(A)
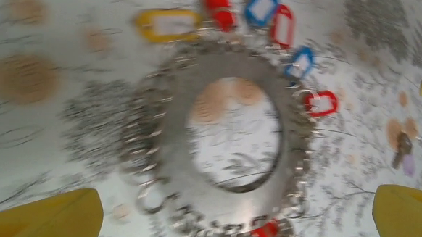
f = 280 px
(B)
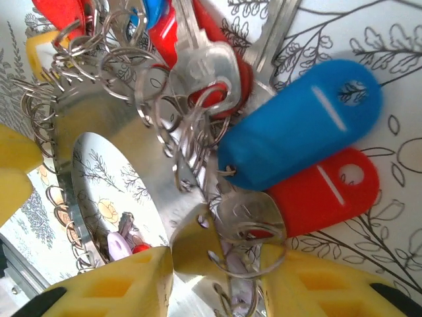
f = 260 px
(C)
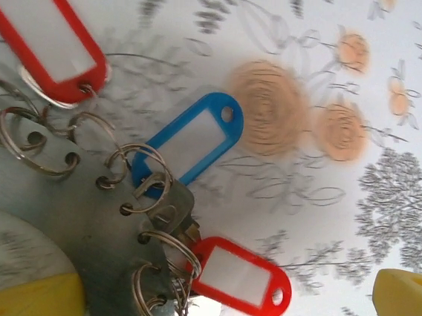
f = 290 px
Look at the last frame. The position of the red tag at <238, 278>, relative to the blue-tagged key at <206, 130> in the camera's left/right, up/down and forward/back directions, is 1.2 cm right, 5.9 cm down and 0.5 cm forward.
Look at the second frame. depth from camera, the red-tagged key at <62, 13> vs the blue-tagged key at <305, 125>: farther
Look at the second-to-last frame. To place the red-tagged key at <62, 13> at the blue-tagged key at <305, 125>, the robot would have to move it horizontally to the right in the image.
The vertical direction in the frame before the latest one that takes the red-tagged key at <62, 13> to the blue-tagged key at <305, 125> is down.
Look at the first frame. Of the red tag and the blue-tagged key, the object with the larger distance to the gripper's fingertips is the blue-tagged key.
